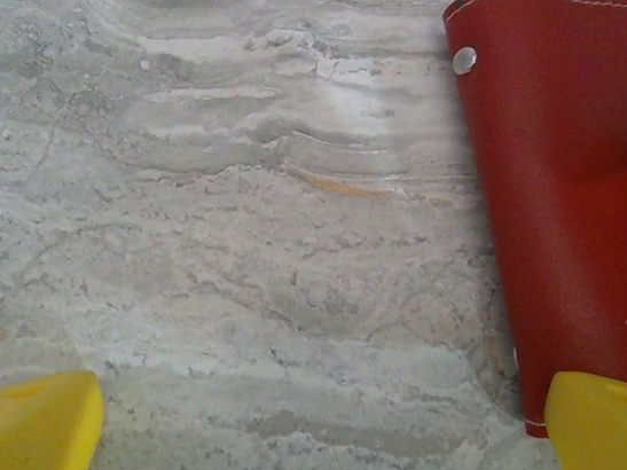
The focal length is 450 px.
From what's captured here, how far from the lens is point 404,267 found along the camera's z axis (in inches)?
4.26

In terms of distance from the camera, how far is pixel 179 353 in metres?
0.10

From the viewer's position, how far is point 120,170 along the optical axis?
110 millimetres

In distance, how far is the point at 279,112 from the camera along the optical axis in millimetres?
115

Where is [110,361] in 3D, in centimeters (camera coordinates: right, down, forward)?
(-4.5, 2.8, 10.0)

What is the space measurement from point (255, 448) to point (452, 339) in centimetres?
5.1

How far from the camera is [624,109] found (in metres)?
0.11

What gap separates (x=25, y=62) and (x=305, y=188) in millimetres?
79

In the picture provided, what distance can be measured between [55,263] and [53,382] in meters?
0.03

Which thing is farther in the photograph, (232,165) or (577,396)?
(232,165)

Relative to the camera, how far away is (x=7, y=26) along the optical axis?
0.382 feet

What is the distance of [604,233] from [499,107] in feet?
0.13

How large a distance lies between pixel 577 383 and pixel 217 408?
0.07m

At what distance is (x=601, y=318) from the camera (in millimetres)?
98

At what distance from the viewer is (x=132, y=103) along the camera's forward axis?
0.11 m

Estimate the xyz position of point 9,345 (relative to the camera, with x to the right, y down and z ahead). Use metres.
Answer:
(-0.067, 0.024, 0.099)

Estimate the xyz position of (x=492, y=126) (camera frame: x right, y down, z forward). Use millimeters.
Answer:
(44, -26, 109)

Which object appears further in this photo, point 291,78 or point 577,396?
point 291,78

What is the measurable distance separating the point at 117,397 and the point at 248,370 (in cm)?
2.9

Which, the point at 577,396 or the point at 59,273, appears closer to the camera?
the point at 577,396

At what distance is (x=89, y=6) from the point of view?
0.391 ft
